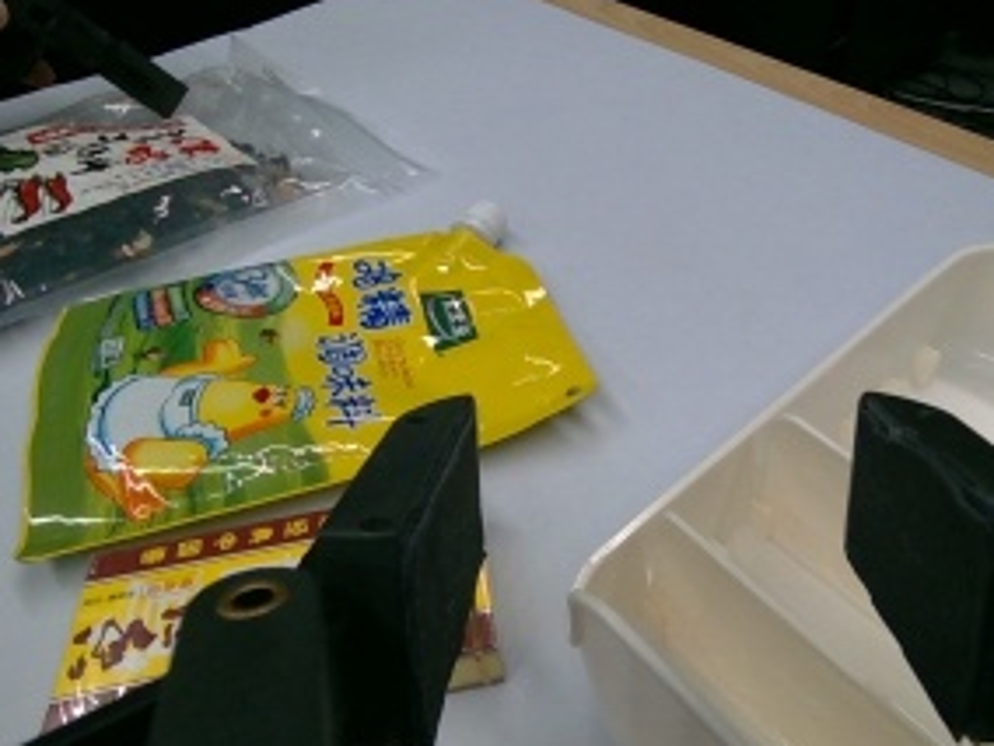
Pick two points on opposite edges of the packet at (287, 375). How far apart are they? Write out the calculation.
Actual size ≈ 20.0 cm
Opposite edges: (33, 439), (556, 308)
Apparent size = √((556 - 33)² + (439 - 308)²) = 539 px
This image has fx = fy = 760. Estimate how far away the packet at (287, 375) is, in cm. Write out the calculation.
Depth = focal length · actual size / apparent size = 760 · 20.0 / 539 = 28.2 cm
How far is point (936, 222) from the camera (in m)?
0.38
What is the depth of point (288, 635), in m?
0.06
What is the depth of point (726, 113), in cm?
46.2
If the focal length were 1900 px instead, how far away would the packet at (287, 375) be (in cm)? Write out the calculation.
Depth = focal length · actual size / apparent size = 1900 · 20.0 / 539 = 70.5 cm
